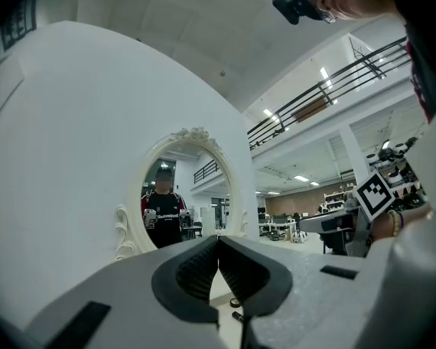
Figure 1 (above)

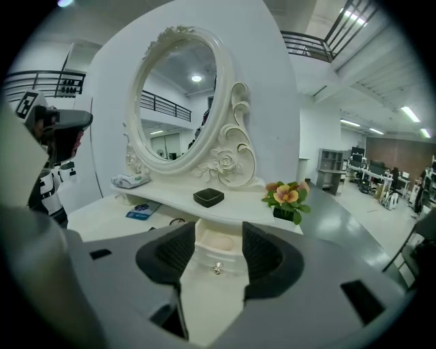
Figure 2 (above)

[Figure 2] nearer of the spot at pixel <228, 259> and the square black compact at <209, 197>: the spot at pixel <228, 259>
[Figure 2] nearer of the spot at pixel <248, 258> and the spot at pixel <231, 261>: the spot at pixel <248, 258>
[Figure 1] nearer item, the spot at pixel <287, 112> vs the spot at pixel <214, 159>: the spot at pixel <214, 159>
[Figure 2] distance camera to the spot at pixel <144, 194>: 32.0 centimeters
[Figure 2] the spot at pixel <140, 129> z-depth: 43.6 centimeters
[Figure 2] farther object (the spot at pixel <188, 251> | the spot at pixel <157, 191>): the spot at pixel <157, 191>
